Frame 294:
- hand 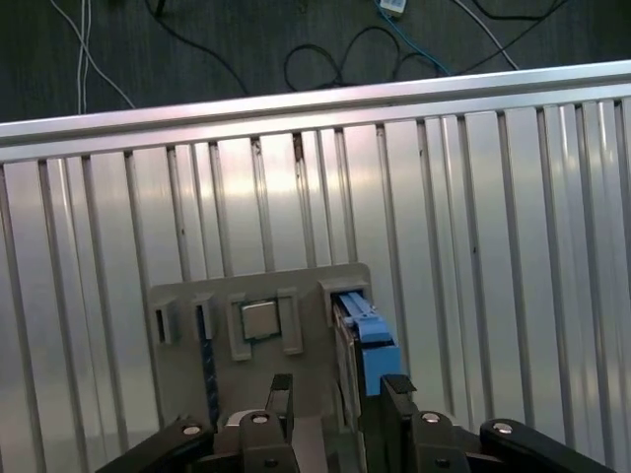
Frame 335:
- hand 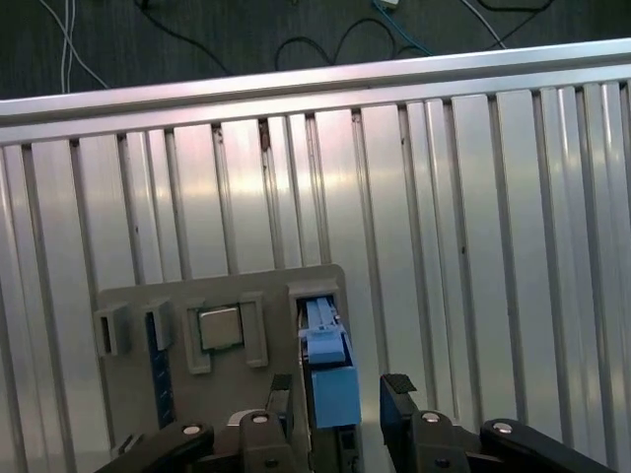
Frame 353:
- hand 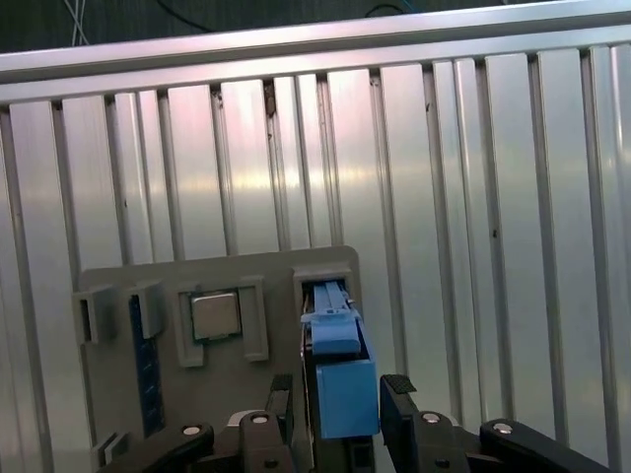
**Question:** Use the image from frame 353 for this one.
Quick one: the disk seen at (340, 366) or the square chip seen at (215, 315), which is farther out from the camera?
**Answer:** It would be the square chip.

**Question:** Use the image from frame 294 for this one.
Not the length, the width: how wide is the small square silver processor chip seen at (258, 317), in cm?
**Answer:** About 3.2 centimeters, judging by the image.

